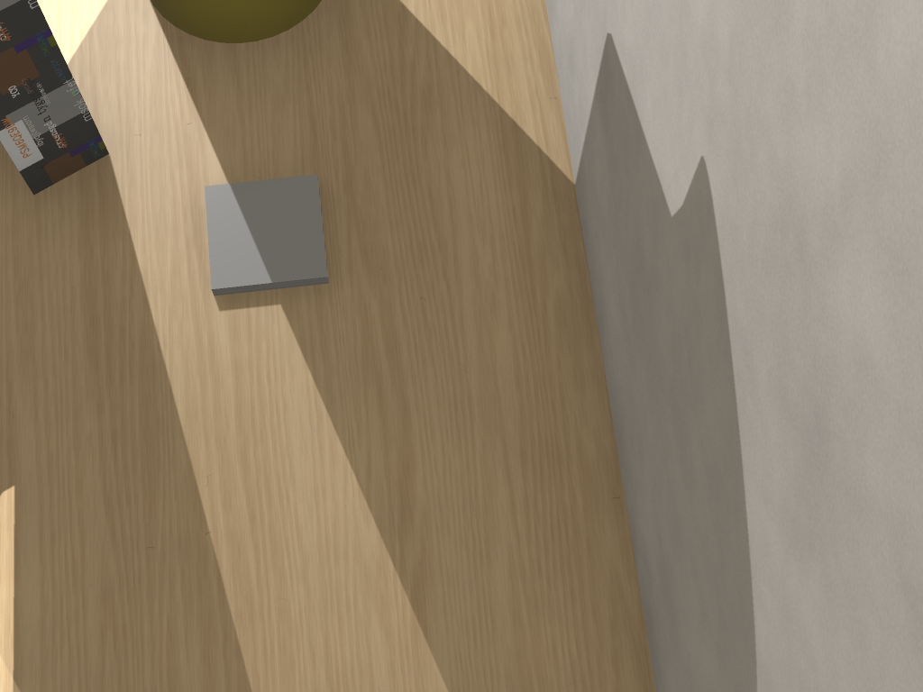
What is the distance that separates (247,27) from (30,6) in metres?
0.129

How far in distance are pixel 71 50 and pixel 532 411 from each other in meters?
0.260

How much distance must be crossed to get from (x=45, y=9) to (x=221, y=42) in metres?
0.081

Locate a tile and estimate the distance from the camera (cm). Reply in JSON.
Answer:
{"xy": [265, 235], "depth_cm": 54.5}

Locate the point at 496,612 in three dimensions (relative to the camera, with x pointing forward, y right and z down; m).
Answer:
(0.499, 0.013, 0.101)

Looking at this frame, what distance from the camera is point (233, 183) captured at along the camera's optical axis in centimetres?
55.3

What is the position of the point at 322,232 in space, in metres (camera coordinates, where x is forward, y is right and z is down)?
(0.546, -0.058, -0.047)

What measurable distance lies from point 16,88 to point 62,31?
0.103 metres

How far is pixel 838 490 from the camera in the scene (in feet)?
0.864

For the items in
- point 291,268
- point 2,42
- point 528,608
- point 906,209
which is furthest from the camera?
point 291,268

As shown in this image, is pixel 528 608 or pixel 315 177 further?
pixel 315 177

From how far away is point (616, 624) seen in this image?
0.498 m

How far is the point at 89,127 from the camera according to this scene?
0.540 meters

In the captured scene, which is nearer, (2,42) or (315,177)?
(2,42)

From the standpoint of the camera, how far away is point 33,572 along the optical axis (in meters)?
0.501

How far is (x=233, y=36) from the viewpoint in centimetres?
58.0

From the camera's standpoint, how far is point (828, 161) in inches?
9.86

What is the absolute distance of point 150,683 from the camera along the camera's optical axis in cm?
48.7
